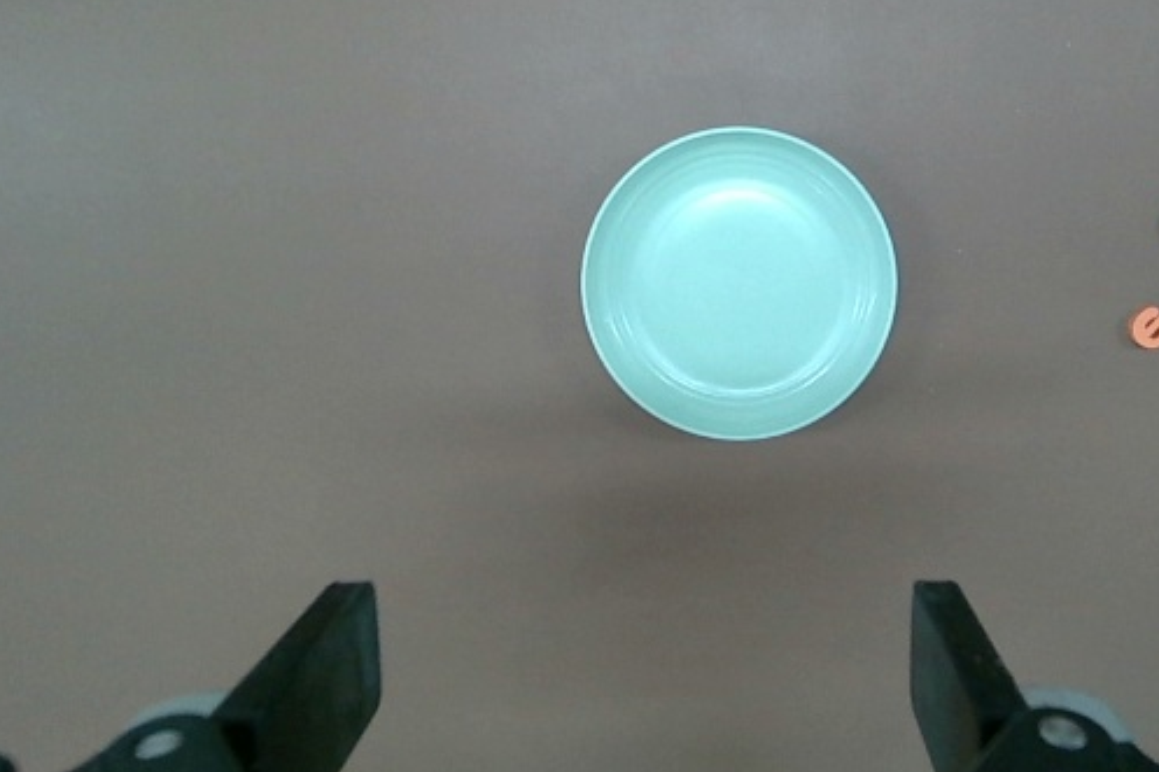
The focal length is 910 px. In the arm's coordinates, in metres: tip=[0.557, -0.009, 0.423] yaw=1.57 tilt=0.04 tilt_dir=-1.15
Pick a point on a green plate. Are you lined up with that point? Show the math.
Green plate: at (740, 283)
Going straight down, the gripper lands at: (715, 287)
Error right in the picture: about 0.017 m
Error up in the picture: about 0.002 m
Picture right, in the arm's axes = (cos(yaw), sin(yaw)) = (cos(1.57), sin(1.57)) = (0.001, 1.000)
Picture up, in the arm's axes = (-sin(yaw), cos(yaw)) = (-1.000, 0.001)
Move = error right * picture right + error up * picture up = 0.017 * (0.001, 1.000) + 0.002 * (-1.000, 0.001) = (-0.002, 0.017) m
Goal = tip + move = (0.557, -0.009) + (-0.002, 0.017) = (0.555, 0.008) m
Distance to move = sqrt((-0.002)^2 + 0.017^2) = 0.017 m
Lined up (within 0.02 m)? 0.017 < 0.02, so yes
